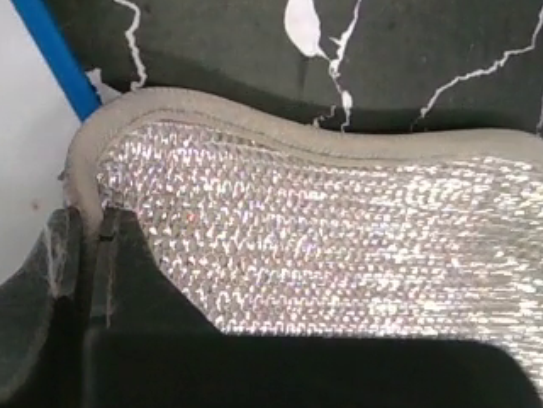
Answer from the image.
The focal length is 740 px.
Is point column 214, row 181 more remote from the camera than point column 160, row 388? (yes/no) Yes
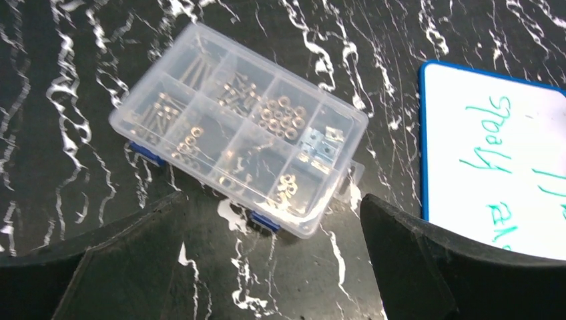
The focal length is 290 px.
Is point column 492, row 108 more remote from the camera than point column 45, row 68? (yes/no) Yes
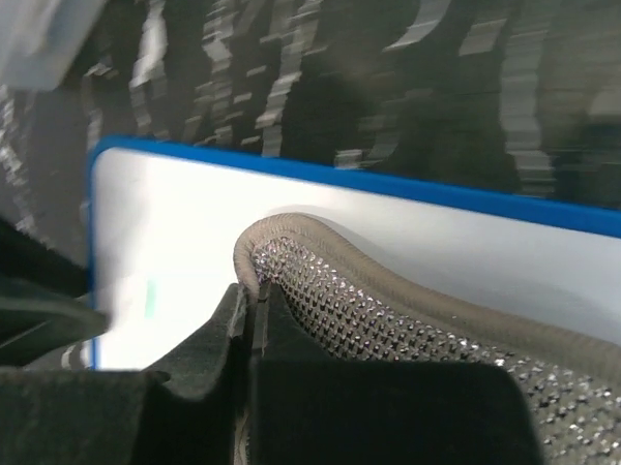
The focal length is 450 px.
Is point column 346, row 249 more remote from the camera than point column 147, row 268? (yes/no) No
